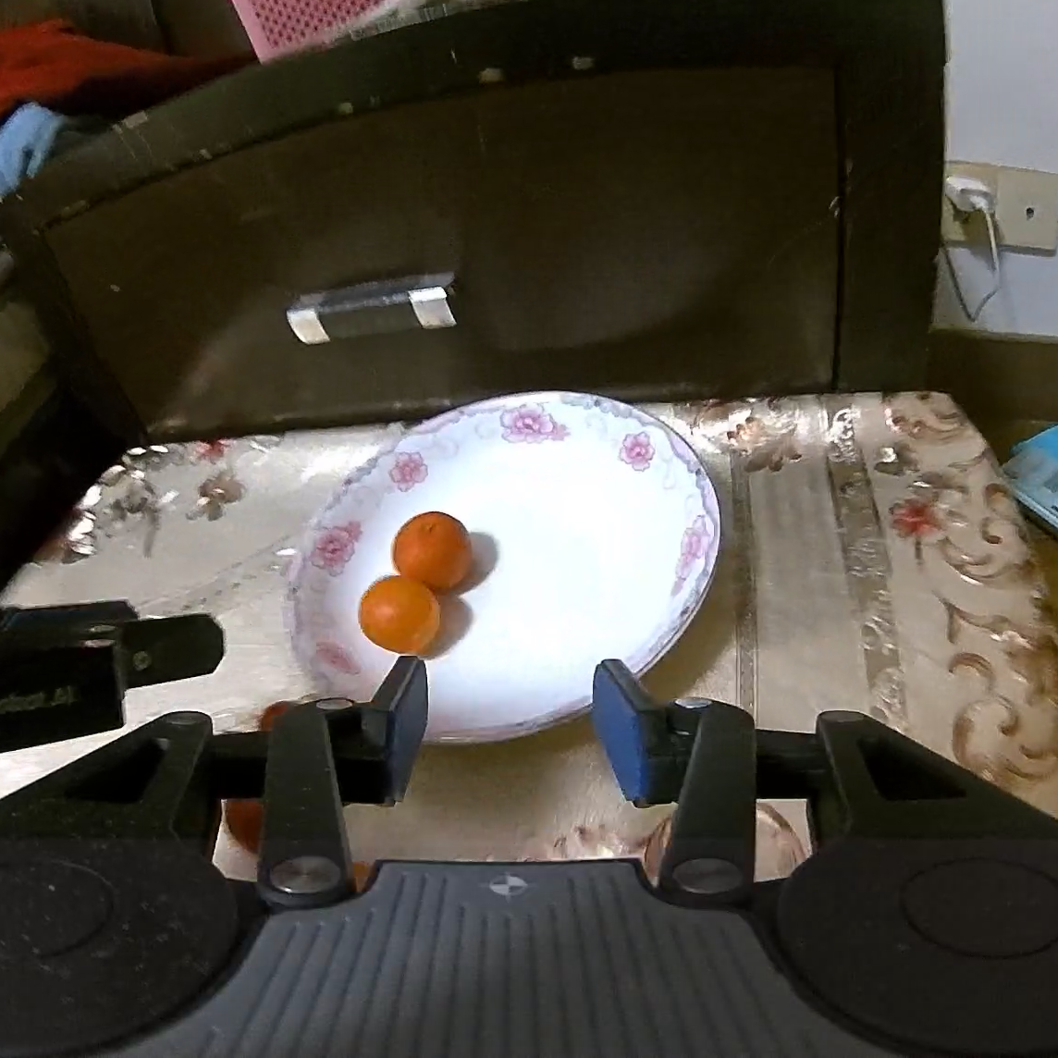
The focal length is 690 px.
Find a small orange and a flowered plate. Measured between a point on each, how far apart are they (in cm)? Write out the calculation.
Small orange: at (434, 550), depth ≈ 28.0 cm
Flowered plate: at (588, 509), depth ≈ 30.3 cm
Difference across the image ≈ 6.8 cm
Depth difference = 30.3 − 28.0 = 2.3 cm
Distance = √(difference across the image² + depth difference²) = √(6.8² + 2.3²) = 7.2 cm
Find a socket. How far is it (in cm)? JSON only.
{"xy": [1029, 195], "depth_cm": 50.5}
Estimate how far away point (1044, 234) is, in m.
0.525
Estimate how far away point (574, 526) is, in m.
0.300
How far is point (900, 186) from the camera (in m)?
0.233
